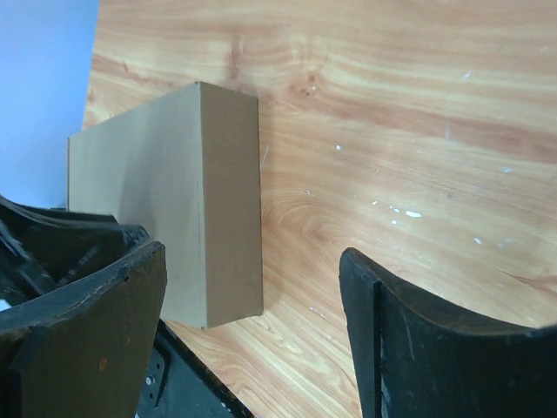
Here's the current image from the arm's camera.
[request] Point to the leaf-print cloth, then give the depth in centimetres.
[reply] I can't find the leaf-print cloth in this picture.
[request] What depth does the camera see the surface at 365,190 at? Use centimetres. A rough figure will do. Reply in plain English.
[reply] It's about 25 cm away.
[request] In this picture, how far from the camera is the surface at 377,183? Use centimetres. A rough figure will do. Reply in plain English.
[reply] I'd estimate 24 cm.
